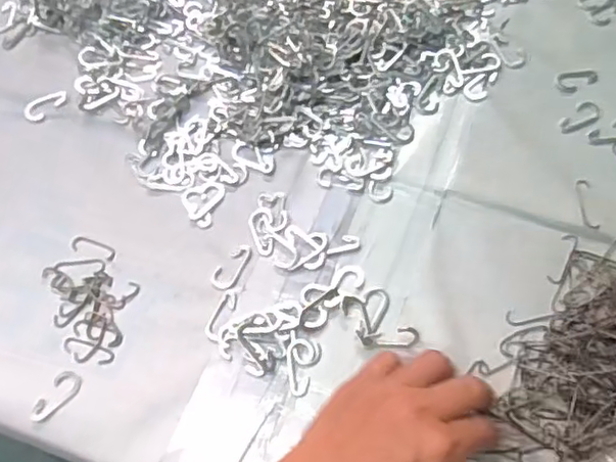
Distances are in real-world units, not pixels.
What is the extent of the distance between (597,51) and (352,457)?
1.331ft

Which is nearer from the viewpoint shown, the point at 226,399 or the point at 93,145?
the point at 226,399

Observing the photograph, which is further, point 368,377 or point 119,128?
point 119,128

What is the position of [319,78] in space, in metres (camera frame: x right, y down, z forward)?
(0.009, -0.124, 0.516)

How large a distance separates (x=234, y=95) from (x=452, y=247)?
0.714 feet

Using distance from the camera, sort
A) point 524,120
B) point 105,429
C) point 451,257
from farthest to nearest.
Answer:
point 524,120
point 451,257
point 105,429

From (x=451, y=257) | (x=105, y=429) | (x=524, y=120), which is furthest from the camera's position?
(x=524, y=120)

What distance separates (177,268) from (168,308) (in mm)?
30

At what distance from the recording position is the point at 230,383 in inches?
16.37

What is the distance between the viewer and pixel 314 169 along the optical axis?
49.0 cm

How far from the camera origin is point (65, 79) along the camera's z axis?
1.796 feet

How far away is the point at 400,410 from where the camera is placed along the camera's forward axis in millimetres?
325

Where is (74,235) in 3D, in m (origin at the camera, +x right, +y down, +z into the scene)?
(-0.175, 0.003, 0.477)

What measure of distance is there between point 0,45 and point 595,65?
522 mm

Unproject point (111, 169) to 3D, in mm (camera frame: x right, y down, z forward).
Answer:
(-155, -49, 504)

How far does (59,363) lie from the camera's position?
430 millimetres

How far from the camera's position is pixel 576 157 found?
0.484 meters

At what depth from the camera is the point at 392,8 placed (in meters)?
0.548

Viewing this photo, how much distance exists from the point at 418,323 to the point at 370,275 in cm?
4.7

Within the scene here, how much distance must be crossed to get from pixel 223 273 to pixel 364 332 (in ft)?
0.361

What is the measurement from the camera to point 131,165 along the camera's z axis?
1.650ft

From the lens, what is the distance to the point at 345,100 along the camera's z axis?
1.681 ft
